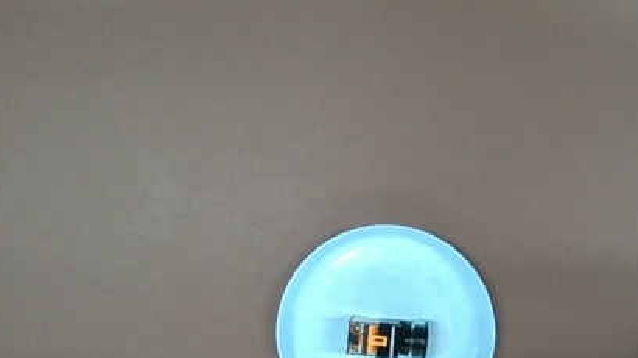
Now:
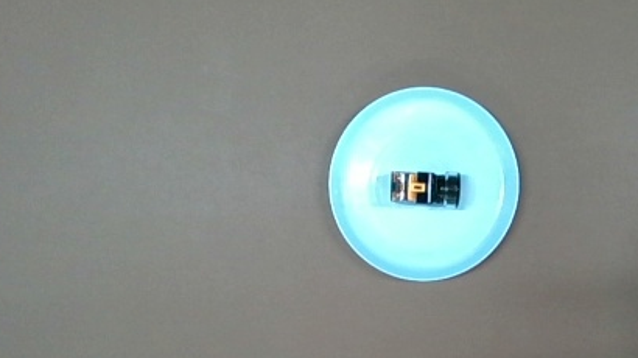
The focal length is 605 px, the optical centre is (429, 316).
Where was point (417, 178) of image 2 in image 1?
[378, 330]
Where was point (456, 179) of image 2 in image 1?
[423, 330]
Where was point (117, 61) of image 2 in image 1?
[36, 175]
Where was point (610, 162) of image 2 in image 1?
[598, 312]
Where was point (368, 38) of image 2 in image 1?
[329, 163]
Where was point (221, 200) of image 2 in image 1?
[153, 336]
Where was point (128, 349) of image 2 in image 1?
out of view
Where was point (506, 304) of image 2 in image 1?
out of view
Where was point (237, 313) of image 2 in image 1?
out of view
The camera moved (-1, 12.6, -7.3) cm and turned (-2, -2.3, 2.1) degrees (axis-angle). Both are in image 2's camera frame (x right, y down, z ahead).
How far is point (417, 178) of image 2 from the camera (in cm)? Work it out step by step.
Match in image 1: (378, 330)
Lens distortion: small
Without the rotation = (378, 330) rotated by (2, 2.3, -2.1) degrees = (403, 310)
Shift in y = 310 − 178 = 132 px
Pixels from centre = 310 − 316 = -6 px
Depth = (focal length × move down − pixels from centre × move ahead) / shift = (605 × 12.6 − (-6) × (-7.3)) / 132 = (7623 − 43.8) / 132 = 7579.2 / 132 = 57.4 cm
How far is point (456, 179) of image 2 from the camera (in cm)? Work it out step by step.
Match in image 1: (423, 330)
Lens distortion: small
Without the rotation = (423, 330) rotated by (2, 2.3, -2.1) degrees = (447, 309)
Shift in y = 309 − 179 = 130 px
Pixels from centre = 309 − 316 = -7 px
Depth = (focal length × move down − pixels from centre × move ahead) / shift = (605 × 12.6 − (-7) × (-7.3)) / 130 = (7623 − 51.1) / 130 = 7571.9 / 130 = 58.2 cm
